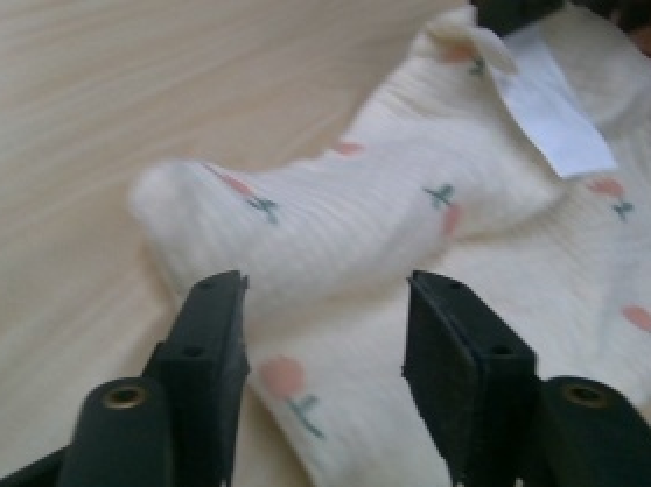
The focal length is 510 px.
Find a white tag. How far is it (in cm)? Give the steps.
Position in the image: (533, 87)
Endpoints: (504, 38), (586, 174)
Apparent span = sqrt((586 - 504)**2 + (174 - 38)**2) = 159 px
Physical span ~ 7.7 cm
Distance from the camera = focal length * physical span / apparent span = 510 * 7.7 / 159 = 24.7 cm
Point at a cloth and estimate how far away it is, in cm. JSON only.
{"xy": [432, 194], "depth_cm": 20.3}
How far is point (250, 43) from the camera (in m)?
0.28
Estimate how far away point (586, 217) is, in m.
0.25
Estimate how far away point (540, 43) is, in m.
0.25
